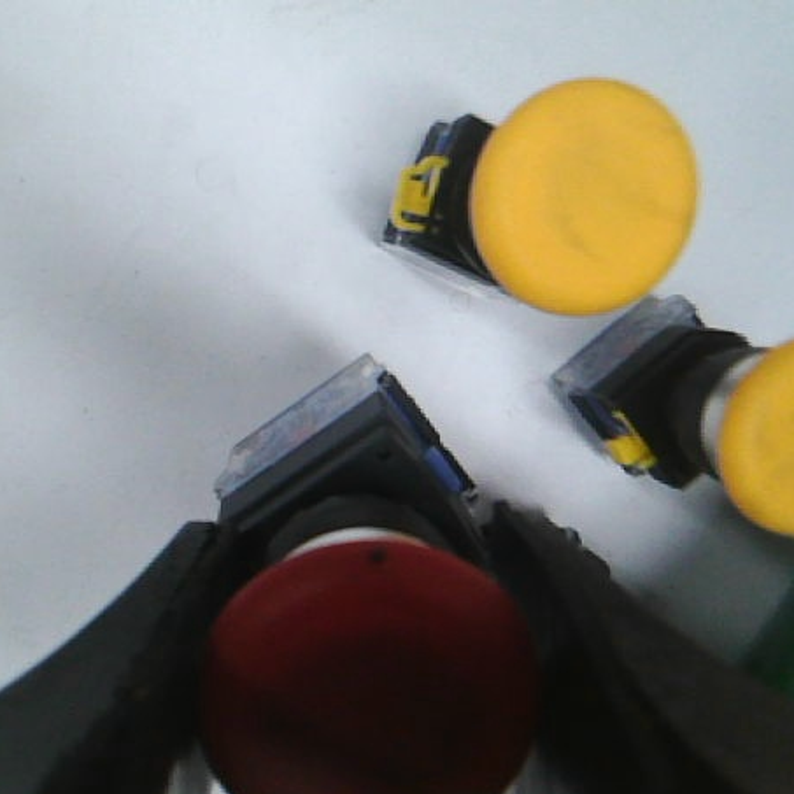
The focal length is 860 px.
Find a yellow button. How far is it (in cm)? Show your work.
Location: (582, 200)
Edges: (546, 309), (621, 83)
Size in the image = sqrt((621 - 546)^2 + (309 - 83)^2) = 238 px
Physical size ≈ 3.7 cm
Distance = focal length * physical size / size in the image = 860 * 3.7 / 238 = 13.4 cm
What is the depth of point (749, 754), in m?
0.07
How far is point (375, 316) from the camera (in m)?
0.21
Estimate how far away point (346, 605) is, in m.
0.09
